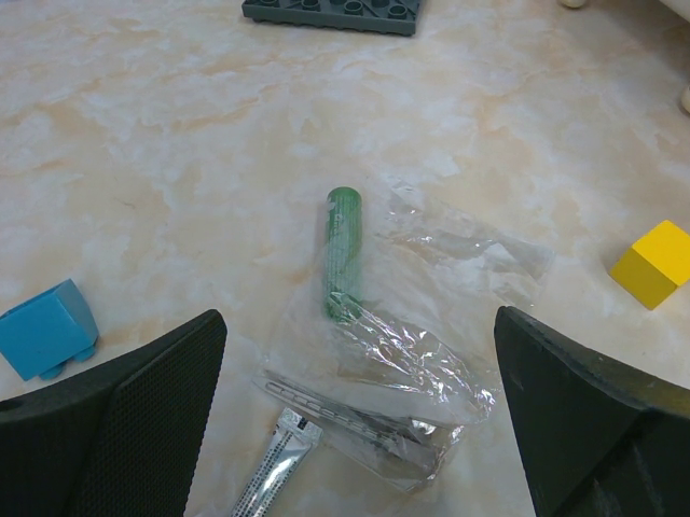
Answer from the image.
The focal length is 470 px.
Along the optical axis, point (495, 110) is offset behind point (673, 347) by 8.2 centimeters.
Along the optical axis, point (189, 261) is offset behind point (364, 344) by 3.4 centimeters.
Point (637, 197) has a depth from the camera of 23.9 centimeters.
Measured in 3D, the distance from point (175, 250) to point (637, 197) is 24.6 centimeters.
Judging by eye, point (136, 308) is 23.3 centimeters from the camera.
From the viewpoint of this photo, point (175, 250) is 24.8 centimeters away.
A straight line from point (364, 344) to point (136, 308) would be 11.5 centimeters long.
